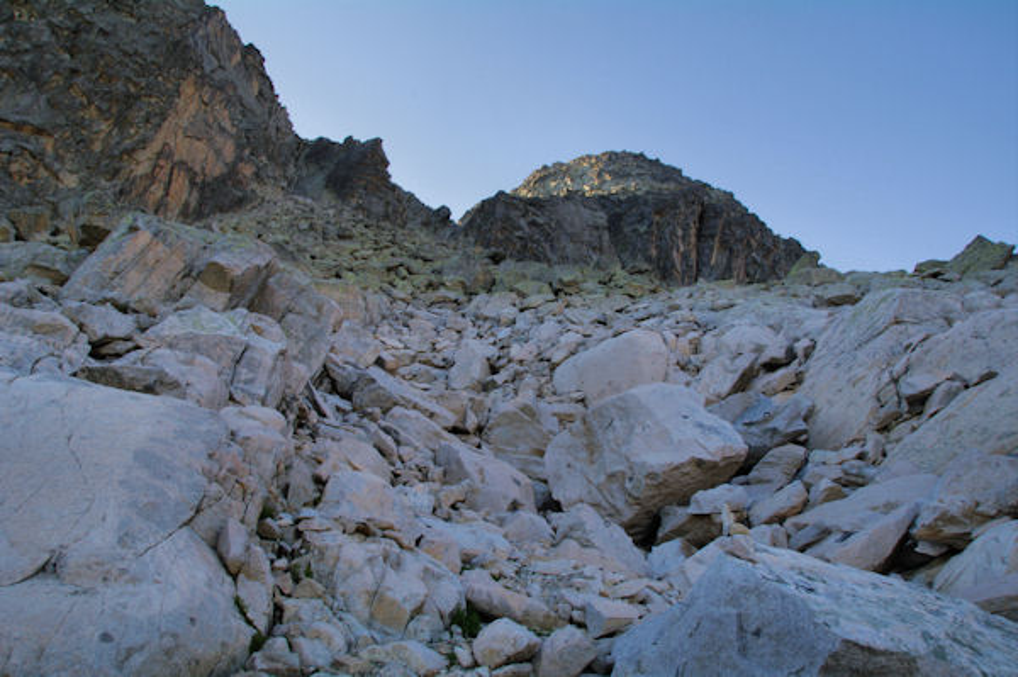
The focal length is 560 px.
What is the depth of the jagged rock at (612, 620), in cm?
368.0
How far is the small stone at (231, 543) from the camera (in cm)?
307.0
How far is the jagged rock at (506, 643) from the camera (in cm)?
324.8
